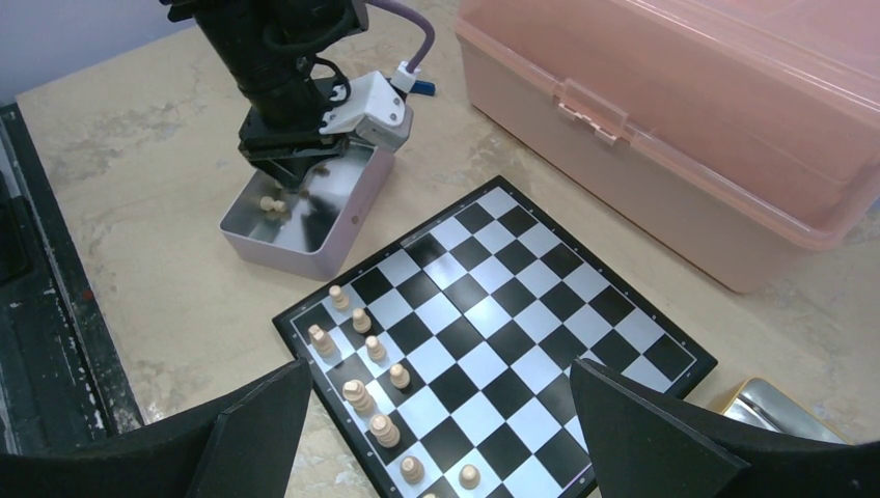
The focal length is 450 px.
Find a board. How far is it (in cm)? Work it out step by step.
Location: (490, 300)
Edge pixels: (354, 453), (625, 283)
Apparent size = sqrt((625 - 354)^2 + (453 - 283)^2) = 320 px
Real size ≈ 28.3 cm
Distance = focal length * real size / apparent size = 450 * 28.3 / 320 = 39.8 cm
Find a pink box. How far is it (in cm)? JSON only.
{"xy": [694, 104], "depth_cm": 34.7}
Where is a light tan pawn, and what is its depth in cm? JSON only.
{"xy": [356, 393], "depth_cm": 33.2}
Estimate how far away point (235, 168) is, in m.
0.555
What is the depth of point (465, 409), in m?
0.368
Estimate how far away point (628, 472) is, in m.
0.101
